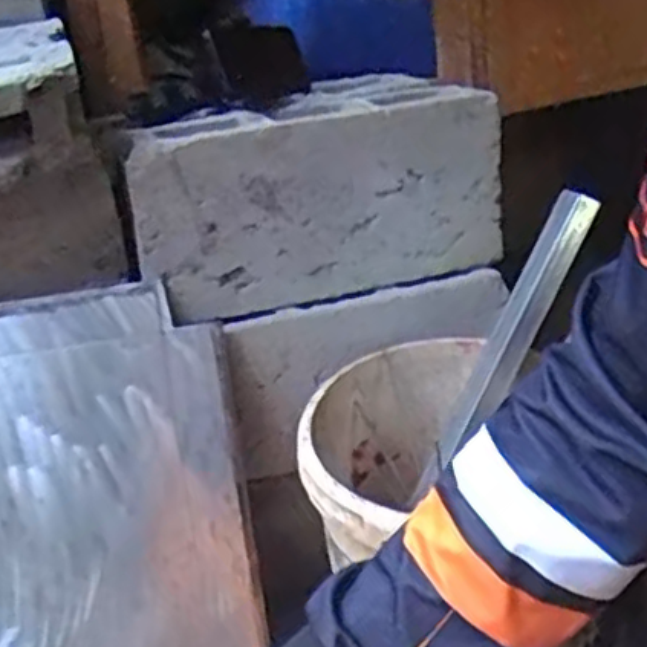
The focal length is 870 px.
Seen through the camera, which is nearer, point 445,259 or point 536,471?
point 536,471

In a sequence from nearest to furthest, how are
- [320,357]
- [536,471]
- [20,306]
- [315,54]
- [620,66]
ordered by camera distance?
[536,471] < [20,306] < [320,357] < [315,54] < [620,66]

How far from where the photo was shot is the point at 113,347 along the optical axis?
0.86 metres

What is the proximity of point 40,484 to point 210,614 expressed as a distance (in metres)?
0.23

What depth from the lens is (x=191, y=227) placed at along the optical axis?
0.86 metres

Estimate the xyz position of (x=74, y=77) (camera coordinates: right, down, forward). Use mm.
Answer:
(-222, -219, 769)

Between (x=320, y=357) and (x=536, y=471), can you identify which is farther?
(x=320, y=357)

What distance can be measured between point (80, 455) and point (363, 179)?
15.81 inches

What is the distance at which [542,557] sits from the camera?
1.318ft

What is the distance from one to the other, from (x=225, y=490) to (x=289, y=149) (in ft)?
1.15

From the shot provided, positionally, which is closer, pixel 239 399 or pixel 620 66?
pixel 239 399

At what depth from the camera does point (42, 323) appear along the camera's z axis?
860 mm

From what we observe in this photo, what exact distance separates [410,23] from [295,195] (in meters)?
0.40

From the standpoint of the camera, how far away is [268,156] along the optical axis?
860mm

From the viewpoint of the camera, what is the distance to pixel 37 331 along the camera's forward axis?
86.0cm

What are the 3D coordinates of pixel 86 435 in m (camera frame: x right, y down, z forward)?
(-0.237, 0.112, 0.880)

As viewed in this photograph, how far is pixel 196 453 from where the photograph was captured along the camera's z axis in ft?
2.91

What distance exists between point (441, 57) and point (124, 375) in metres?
0.59

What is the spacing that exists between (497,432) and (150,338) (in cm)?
51.5

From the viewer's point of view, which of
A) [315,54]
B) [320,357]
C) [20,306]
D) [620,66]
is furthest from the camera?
[620,66]

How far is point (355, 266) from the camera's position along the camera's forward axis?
93.8cm

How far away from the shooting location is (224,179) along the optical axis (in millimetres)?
853

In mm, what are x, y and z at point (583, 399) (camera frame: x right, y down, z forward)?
(119, 35, 395)
